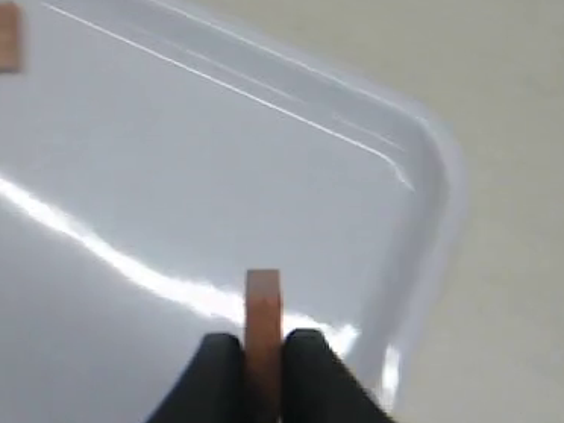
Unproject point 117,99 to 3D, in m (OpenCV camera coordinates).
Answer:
(-0.059, -0.040, 0.265)

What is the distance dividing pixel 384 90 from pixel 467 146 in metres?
0.04

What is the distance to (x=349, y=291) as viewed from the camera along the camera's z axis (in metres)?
0.26

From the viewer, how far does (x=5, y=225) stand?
0.26 m

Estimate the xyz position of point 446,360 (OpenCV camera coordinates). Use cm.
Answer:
(5.4, 4.9, 25.2)

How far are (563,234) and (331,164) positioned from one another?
0.08 meters

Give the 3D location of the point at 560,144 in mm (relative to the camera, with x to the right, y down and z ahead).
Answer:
(96, -23, 269)

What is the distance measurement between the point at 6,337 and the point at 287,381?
0.18m

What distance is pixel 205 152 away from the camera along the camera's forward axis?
263 millimetres

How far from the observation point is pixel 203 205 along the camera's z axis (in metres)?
0.26

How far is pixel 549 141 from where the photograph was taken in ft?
0.88

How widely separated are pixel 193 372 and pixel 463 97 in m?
0.20

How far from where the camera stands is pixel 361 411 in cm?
9.0

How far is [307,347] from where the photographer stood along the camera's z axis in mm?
109

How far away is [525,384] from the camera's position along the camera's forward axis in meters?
0.25

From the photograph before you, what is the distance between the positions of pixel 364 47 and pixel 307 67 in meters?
0.02

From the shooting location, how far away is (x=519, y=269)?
10.22 inches

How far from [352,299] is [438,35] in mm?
100
